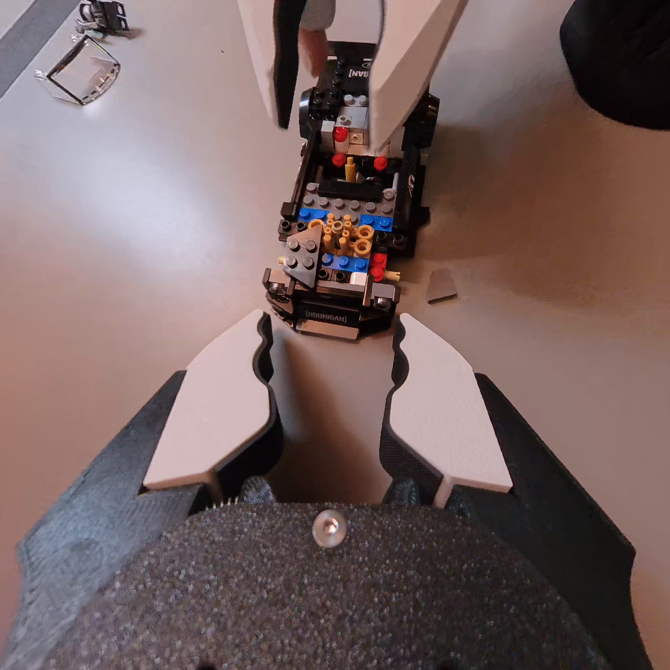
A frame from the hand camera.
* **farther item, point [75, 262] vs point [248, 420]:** Point [75, 262].
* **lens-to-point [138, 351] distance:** 154 millimeters.
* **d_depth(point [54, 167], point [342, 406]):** 59 millimeters.
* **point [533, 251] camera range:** 155 millimeters.
